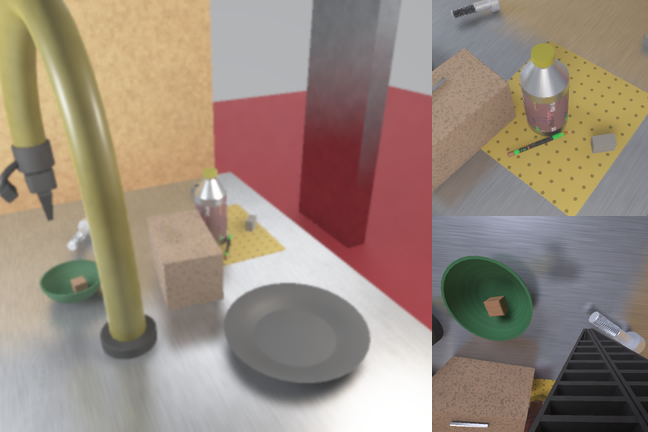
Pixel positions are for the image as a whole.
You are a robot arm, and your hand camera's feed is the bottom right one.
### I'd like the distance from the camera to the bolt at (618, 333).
17.4 cm

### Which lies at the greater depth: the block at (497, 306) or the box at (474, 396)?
The box

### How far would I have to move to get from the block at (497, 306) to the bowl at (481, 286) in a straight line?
4.2 cm

